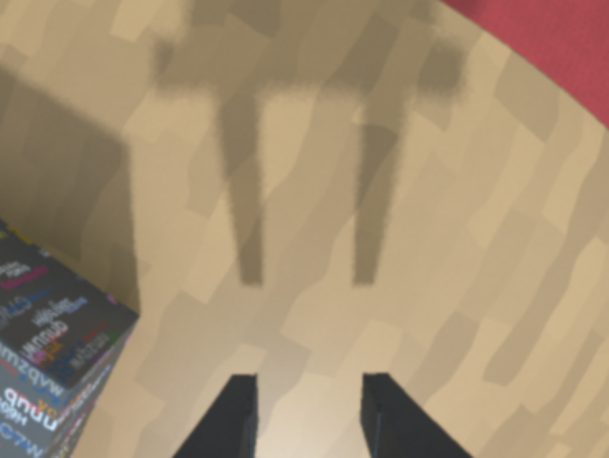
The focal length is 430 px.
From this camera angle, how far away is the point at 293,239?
0.14 m

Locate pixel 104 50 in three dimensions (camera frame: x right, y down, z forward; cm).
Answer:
(-6.9, -6.3, 13.1)

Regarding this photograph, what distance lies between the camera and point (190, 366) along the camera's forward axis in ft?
0.49

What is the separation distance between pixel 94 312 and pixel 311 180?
8.3 cm

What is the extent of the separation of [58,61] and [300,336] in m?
0.13

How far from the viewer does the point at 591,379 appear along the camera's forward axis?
157 millimetres

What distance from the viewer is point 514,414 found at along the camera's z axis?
0.16m

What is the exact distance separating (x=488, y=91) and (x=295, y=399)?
0.431 feet

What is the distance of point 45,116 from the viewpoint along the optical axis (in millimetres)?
133

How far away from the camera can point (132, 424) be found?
151mm

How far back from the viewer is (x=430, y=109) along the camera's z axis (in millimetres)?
139

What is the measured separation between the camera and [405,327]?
149 millimetres

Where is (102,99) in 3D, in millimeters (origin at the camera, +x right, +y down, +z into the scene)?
(-69, -45, 134)

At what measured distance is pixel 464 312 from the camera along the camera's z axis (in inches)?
5.89

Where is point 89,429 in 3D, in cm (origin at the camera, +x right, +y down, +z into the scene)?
(-8.9, 8.3, 15.1)
